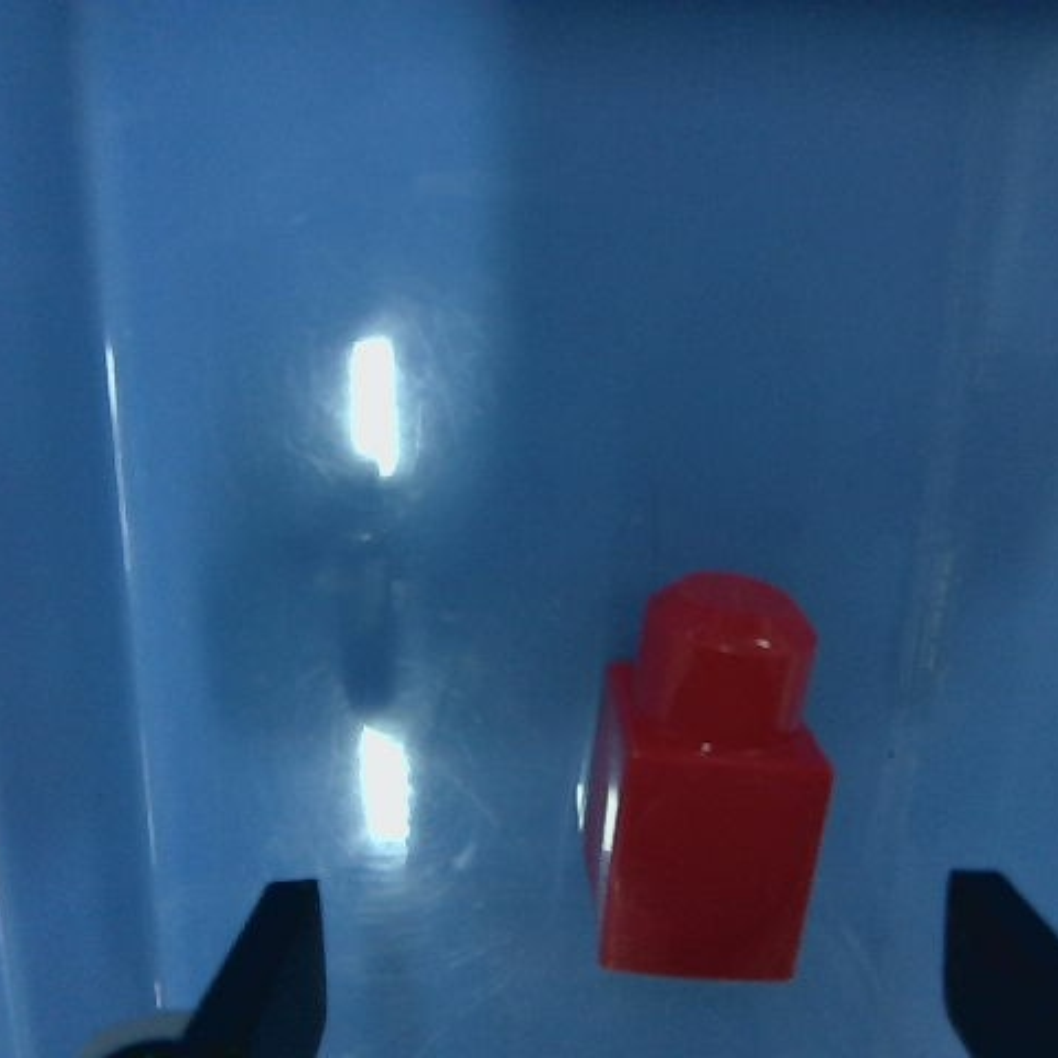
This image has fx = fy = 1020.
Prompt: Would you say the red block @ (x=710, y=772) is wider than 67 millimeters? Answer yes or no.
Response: No

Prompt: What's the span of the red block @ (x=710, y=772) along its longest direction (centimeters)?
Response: 6.3 centimeters

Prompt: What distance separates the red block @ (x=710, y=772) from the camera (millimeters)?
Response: 152 millimeters

